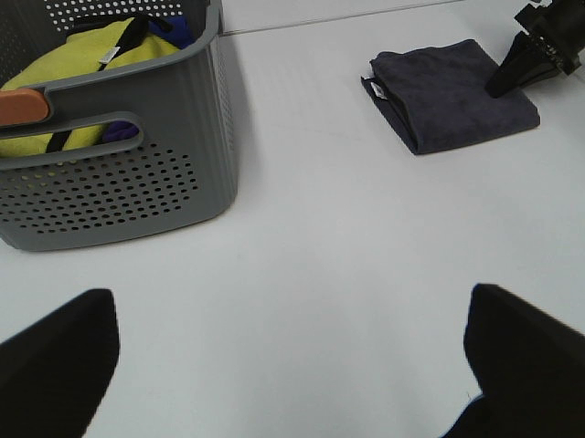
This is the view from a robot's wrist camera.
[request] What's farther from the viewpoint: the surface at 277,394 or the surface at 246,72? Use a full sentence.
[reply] Of the pair the surface at 277,394 and the surface at 246,72, the one farther out is the surface at 246,72.
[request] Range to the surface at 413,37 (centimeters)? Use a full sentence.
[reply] The camera is separated from the surface at 413,37 by 63.0 cm.
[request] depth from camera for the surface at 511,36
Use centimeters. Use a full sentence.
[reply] The distance between the lens and the surface at 511,36 is 62.2 cm.
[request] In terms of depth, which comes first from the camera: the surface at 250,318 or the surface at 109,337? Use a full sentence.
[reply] In the depth comparison of the surface at 250,318 and the surface at 109,337, the closer one is the surface at 109,337.
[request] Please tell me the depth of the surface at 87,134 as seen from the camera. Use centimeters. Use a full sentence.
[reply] The surface at 87,134 sits 36.6 cm from the camera.
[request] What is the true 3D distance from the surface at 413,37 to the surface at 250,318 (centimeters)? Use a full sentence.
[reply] The surface at 250,318 lies at a distance from the surface at 413,37 of about 45.9 cm.
